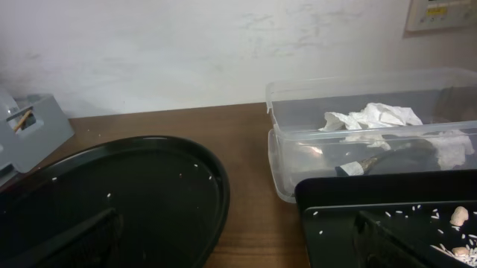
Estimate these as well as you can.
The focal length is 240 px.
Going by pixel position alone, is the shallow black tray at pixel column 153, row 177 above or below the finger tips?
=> Above.
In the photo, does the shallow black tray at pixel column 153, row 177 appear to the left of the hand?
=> Yes.
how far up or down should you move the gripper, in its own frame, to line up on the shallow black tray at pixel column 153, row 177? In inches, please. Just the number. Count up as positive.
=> -6.2
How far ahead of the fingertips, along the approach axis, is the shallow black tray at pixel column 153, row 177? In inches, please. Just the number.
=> 10.0
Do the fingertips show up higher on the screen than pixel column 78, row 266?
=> Yes.
